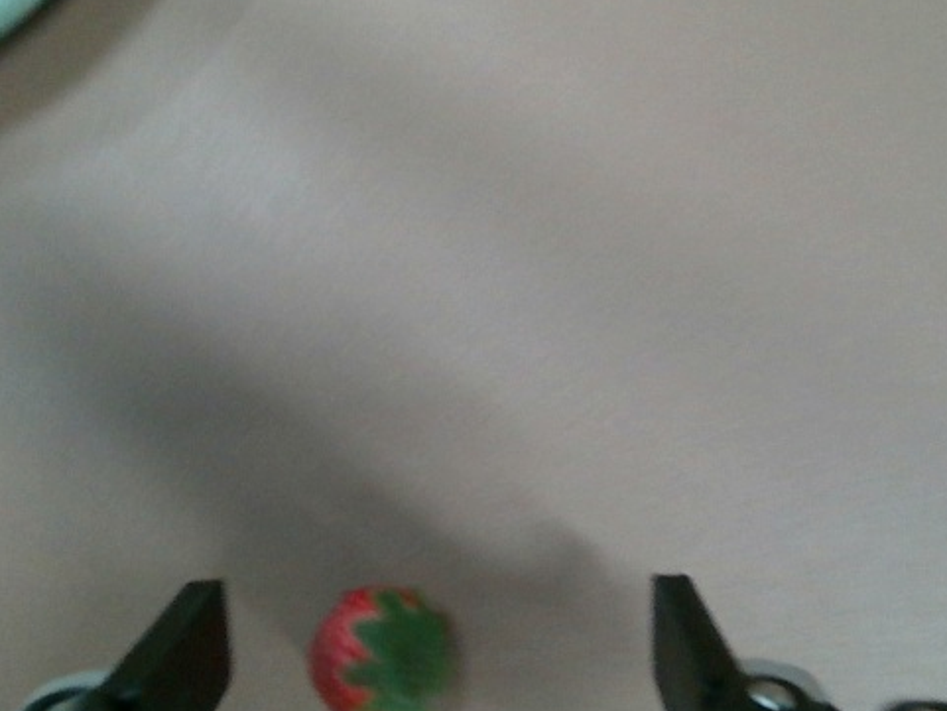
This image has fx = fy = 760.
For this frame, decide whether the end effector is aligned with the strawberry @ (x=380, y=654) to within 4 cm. yes
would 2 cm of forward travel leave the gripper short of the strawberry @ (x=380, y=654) no
